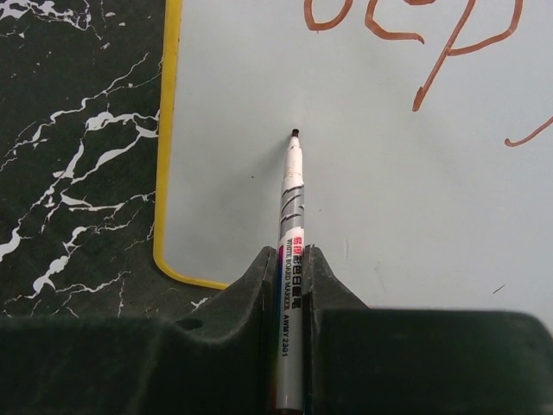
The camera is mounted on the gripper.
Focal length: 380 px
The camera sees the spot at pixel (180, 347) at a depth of 4.2 centimetres.
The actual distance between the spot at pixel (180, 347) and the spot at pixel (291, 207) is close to 11.6 centimetres.
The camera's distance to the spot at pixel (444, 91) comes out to 16.9 centimetres.
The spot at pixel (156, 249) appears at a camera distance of 25.0 centimetres.
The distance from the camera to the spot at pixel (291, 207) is 15.6 centimetres.
